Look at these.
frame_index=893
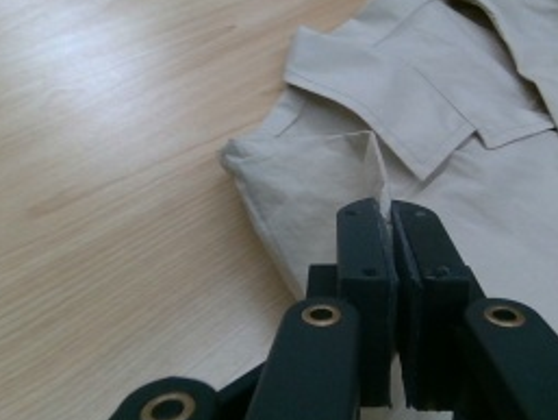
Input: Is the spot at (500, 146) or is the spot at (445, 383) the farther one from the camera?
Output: The spot at (500, 146)
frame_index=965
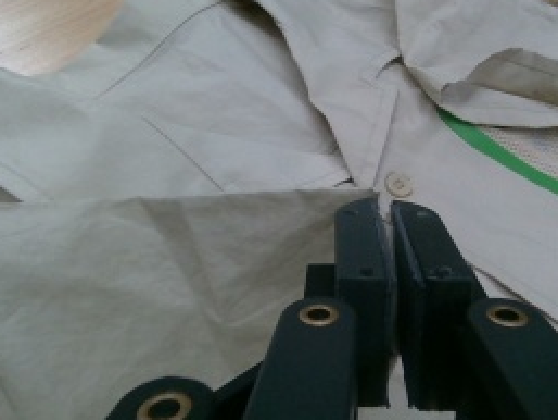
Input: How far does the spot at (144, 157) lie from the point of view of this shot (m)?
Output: 0.163 m
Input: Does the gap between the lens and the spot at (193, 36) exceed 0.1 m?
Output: Yes
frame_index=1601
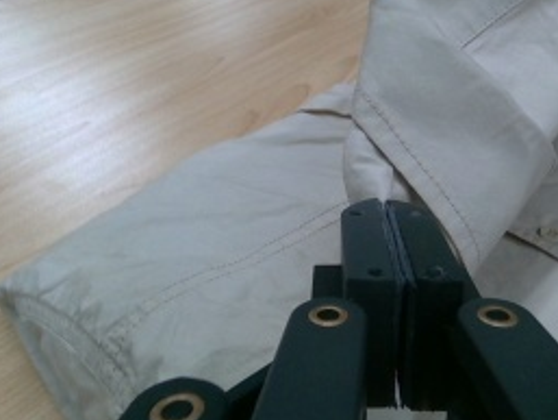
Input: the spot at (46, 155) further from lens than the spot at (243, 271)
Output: Yes
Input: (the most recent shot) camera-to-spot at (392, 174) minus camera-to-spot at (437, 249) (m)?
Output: 0.053 m
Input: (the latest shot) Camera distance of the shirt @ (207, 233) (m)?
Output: 0.213 m
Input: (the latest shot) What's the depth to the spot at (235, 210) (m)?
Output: 0.222 m
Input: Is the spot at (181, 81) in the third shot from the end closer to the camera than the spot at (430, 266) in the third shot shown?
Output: No
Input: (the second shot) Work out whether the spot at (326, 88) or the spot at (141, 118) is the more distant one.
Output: The spot at (326, 88)
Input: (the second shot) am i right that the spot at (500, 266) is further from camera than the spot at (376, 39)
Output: No
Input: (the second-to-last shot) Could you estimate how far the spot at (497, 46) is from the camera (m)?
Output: 0.220 m
